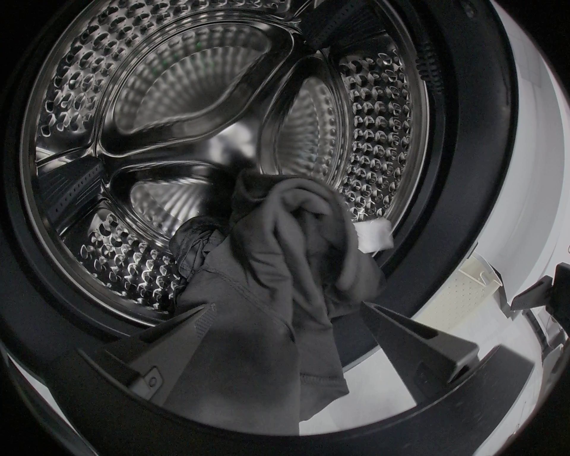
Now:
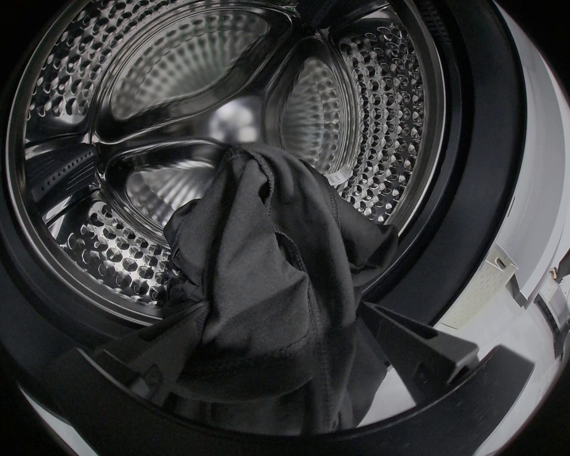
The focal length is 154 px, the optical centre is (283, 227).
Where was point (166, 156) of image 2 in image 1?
[167, 173]
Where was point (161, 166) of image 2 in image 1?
[163, 181]
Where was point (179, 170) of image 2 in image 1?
[182, 184]
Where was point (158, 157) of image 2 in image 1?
[161, 173]
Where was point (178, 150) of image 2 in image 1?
[179, 168]
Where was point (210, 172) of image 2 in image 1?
[211, 188]
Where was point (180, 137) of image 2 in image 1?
[182, 154]
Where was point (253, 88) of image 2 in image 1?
[253, 107]
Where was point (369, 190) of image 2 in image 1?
[356, 208]
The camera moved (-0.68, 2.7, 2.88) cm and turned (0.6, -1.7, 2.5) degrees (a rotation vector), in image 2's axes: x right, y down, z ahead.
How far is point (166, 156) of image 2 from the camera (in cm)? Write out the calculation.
In image 1: (167, 173)
Lens distortion: too large to triangulate
Estimated depth: about 18.2 cm
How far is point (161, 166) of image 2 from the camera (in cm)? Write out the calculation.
In image 1: (163, 181)
Lens distortion: too large to triangulate
Estimated depth: about 18.9 cm
